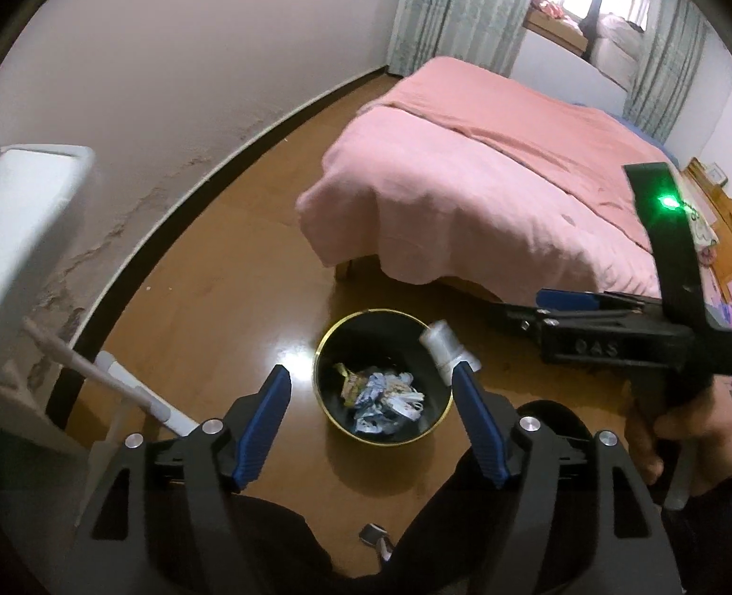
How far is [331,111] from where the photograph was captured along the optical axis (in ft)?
4.886

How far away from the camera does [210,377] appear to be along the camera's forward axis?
2.108 ft

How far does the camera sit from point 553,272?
492mm

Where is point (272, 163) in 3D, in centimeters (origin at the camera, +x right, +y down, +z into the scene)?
(-40.7, -58.0, 112.6)

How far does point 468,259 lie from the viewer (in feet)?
1.756

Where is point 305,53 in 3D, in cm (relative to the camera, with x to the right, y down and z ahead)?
(-30.0, -119.0, 102.7)

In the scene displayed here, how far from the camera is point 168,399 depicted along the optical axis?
587mm

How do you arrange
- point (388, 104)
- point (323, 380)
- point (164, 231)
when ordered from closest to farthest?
point (323, 380) < point (388, 104) < point (164, 231)

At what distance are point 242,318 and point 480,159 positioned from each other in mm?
727

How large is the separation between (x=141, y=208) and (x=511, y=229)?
3.161ft

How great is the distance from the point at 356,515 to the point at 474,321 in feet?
2.103

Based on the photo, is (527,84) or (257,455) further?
(527,84)

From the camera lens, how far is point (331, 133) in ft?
4.378

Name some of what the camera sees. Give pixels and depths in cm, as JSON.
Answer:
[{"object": "pink cover", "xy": [485, 200], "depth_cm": 45.4}]

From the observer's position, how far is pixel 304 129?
4.338 feet

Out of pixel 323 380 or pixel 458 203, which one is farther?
pixel 323 380

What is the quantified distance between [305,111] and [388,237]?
4.162 ft

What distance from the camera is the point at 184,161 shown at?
29.44 inches
